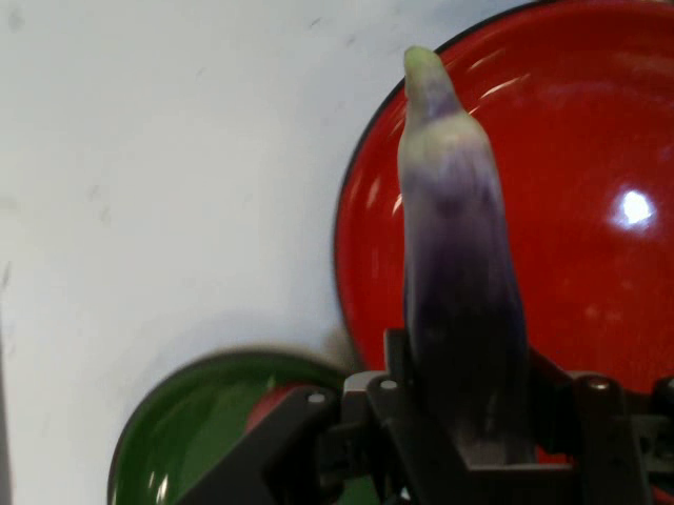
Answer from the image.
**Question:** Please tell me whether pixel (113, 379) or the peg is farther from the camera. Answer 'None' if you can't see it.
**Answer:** None

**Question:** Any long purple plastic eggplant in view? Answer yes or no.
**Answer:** Yes.

